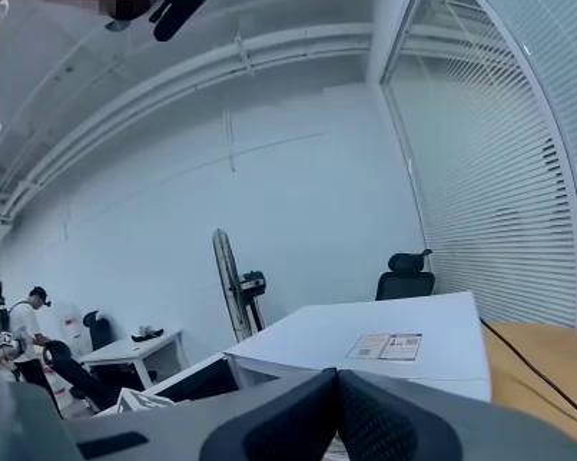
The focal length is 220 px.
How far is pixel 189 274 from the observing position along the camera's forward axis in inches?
84.26

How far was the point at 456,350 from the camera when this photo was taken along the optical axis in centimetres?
18.0

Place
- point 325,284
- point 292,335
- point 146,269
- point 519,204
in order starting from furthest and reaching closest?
point 146,269 → point 325,284 → point 519,204 → point 292,335

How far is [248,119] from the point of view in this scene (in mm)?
2204

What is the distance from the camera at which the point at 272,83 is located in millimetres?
2221

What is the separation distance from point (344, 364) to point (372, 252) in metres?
1.738

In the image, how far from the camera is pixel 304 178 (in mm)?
2031

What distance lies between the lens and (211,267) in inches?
82.93

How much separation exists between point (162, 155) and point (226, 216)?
3.688 feet

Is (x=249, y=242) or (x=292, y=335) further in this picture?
(x=249, y=242)

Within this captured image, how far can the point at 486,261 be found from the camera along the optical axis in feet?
2.694

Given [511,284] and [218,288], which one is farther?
[218,288]

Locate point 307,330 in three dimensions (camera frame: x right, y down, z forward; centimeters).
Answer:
(3.4, 21.0, 42.5)

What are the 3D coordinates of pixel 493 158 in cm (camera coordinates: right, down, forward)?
(88.7, -36.2, 68.8)

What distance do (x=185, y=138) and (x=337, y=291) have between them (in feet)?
7.472

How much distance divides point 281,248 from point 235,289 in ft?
2.092

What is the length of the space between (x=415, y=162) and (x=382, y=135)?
1.958 ft

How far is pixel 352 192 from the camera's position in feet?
6.325

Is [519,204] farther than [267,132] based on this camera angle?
No

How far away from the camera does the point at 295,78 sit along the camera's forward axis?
86.34 inches

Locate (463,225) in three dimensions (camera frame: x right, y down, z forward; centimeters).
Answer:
(100.3, -5.6, 100.3)

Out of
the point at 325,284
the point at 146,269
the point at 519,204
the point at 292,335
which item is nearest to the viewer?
the point at 292,335

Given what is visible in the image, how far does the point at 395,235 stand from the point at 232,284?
144.3 cm
